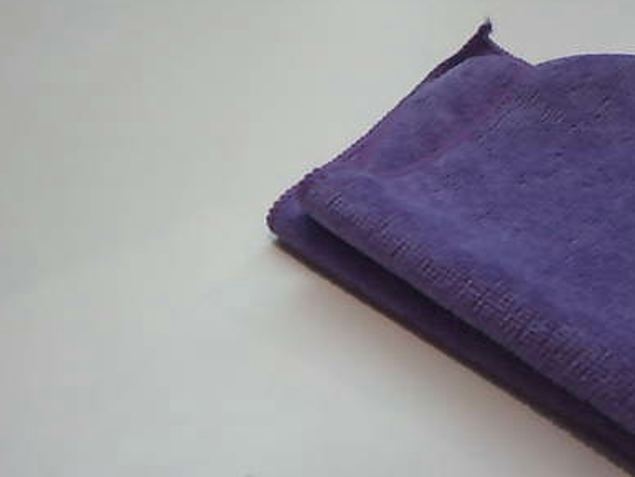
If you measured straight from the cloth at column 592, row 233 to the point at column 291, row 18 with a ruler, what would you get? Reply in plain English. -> Taking depth into account, the cloth at column 592, row 233 and the point at column 291, row 18 are 20.8 centimeters apart.
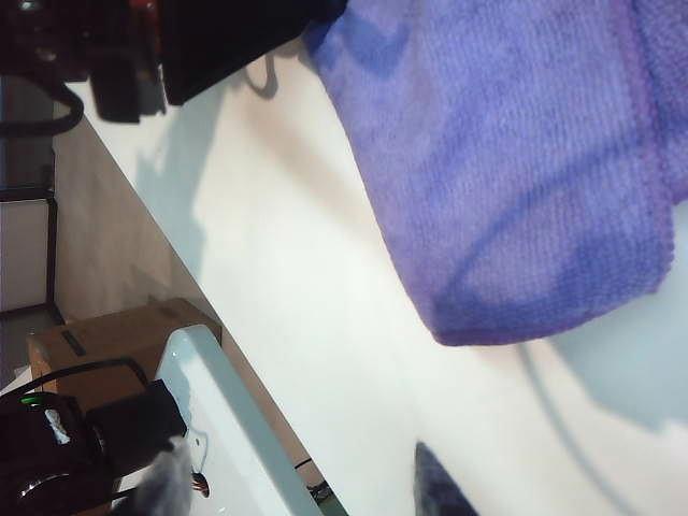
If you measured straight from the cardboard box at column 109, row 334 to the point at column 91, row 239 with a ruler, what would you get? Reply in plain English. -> Taking depth into account, the cardboard box at column 109, row 334 and the point at column 91, row 239 are 132.1 centimeters apart.
